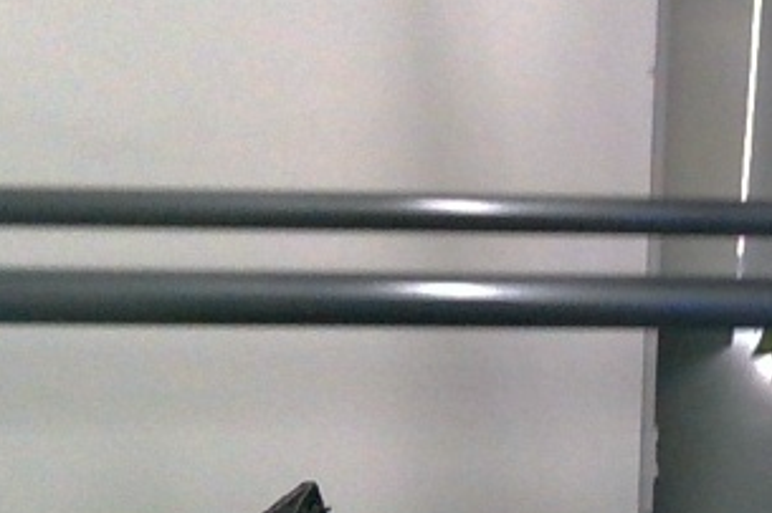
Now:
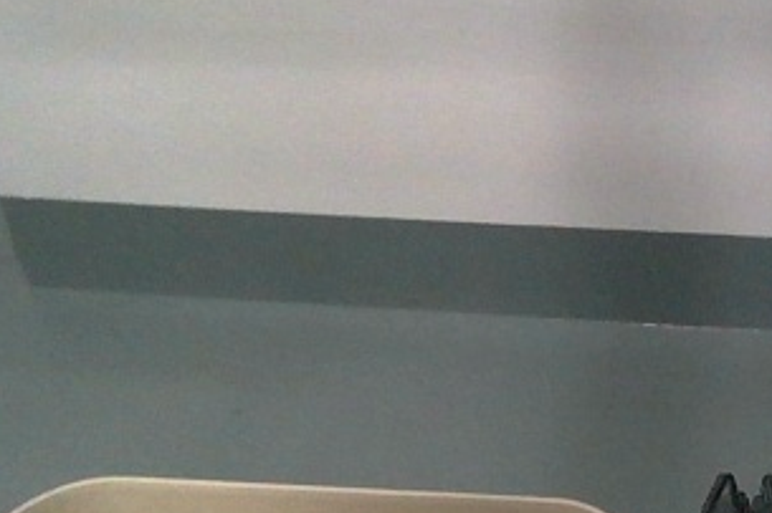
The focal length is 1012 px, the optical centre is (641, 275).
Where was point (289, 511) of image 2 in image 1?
out of view
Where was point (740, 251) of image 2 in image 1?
out of view
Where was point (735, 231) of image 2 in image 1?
out of view
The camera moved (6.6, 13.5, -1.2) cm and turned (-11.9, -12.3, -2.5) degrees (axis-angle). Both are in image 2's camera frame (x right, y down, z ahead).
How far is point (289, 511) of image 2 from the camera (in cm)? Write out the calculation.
Same point in image 1: out of view, so can't triangulate
Depth by eye ≈ 58.8 cm
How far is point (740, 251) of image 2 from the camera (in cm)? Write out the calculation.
Same point in image 1: out of view, so can't triangulate
Depth by eye ≈ 109.6 cm
